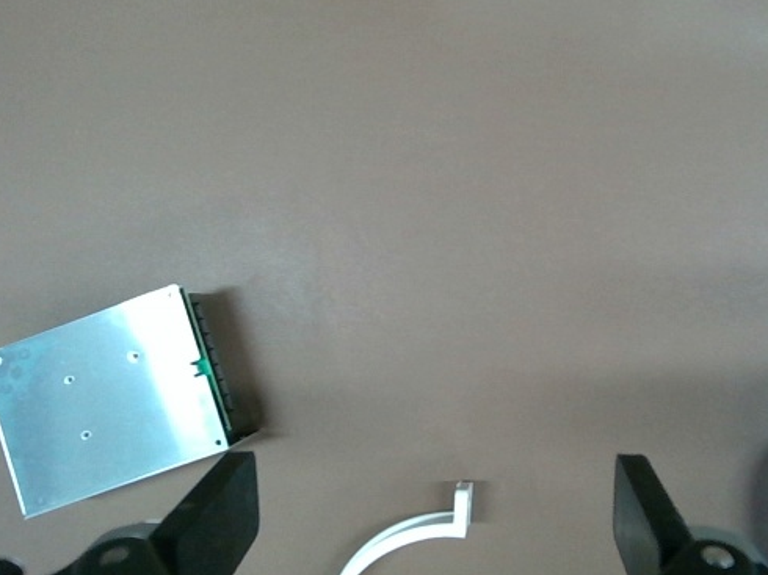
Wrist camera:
The silver plate measures 0.128 m across.
The 3D distance between the silver plate seen at [101, 400] and the white curved bracket seen at [442, 524] comes to 0.207 m.
The distance from the camera to the white curved bracket is 0.343 m.
